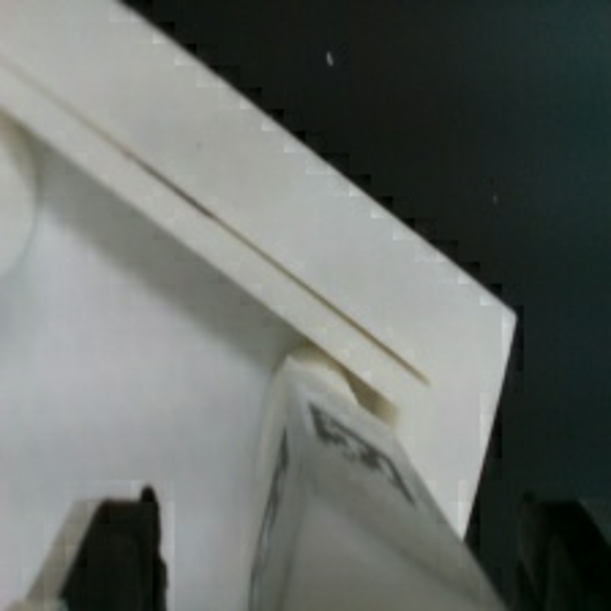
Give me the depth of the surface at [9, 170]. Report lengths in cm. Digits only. 12.3
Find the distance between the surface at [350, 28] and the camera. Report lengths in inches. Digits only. 5.7
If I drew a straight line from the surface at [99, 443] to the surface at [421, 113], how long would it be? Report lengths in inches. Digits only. 4.9
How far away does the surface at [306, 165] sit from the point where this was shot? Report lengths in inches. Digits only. 4.6
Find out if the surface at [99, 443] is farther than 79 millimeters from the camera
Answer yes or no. yes
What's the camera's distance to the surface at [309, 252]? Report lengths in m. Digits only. 0.119
